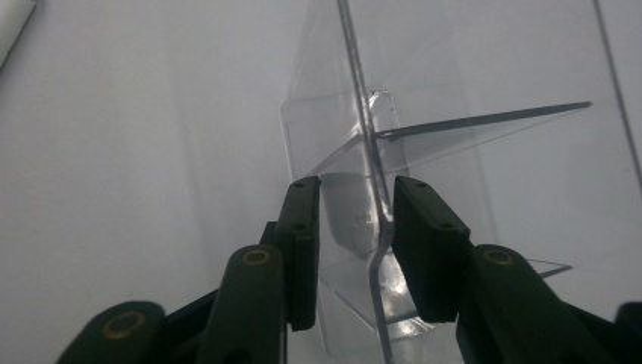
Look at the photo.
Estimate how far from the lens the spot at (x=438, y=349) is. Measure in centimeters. 17.1 cm
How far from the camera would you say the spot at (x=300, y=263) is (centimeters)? 7.0 cm
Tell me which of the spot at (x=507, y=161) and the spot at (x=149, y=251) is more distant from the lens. The spot at (x=507, y=161)
